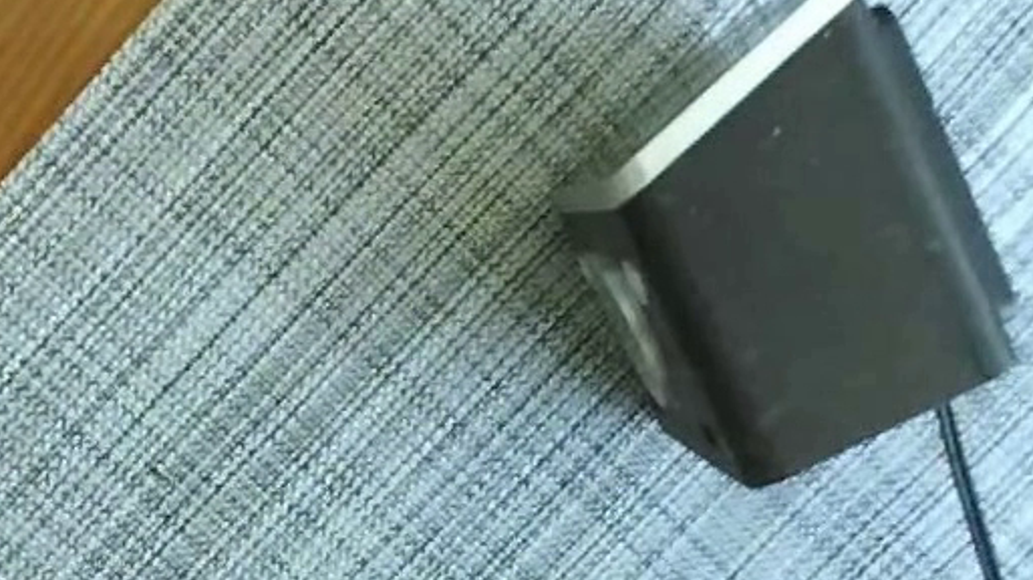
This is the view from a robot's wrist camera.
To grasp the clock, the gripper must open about 7.2 cm.
